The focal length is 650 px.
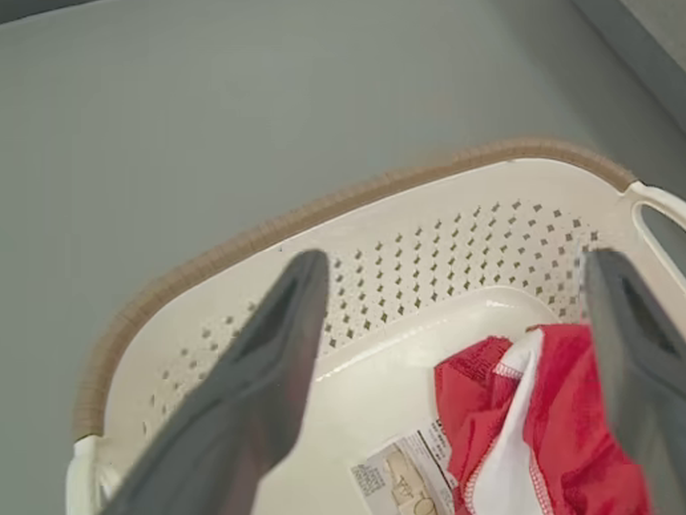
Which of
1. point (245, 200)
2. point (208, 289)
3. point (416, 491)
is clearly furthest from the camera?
point (245, 200)

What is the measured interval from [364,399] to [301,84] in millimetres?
258

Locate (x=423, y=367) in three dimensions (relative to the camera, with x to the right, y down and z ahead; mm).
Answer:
(53, 71, 415)

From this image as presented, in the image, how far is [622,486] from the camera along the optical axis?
0.972ft

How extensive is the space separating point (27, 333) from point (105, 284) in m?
0.053

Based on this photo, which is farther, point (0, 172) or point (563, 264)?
point (0, 172)

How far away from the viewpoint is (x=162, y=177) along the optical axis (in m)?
0.482

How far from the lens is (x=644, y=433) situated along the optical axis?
81mm

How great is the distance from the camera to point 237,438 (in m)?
0.080

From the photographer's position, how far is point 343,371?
1.369ft

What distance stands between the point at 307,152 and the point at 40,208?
0.184 meters

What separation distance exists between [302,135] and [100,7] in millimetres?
206

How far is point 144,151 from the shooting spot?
493 mm

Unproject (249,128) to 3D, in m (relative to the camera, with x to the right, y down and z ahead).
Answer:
(-0.068, -0.098, 0.503)

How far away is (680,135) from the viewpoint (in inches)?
19.58

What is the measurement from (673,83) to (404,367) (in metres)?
0.279

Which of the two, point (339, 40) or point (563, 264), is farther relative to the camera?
point (339, 40)

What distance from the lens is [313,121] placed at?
507 millimetres

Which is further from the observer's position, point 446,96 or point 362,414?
point 446,96

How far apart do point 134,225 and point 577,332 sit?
0.302 metres

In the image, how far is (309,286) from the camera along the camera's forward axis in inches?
4.06

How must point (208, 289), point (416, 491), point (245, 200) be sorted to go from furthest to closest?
1. point (245, 200)
2. point (416, 491)
3. point (208, 289)

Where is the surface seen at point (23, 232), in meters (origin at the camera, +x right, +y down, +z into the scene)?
(-0.209, -0.017, 0.462)
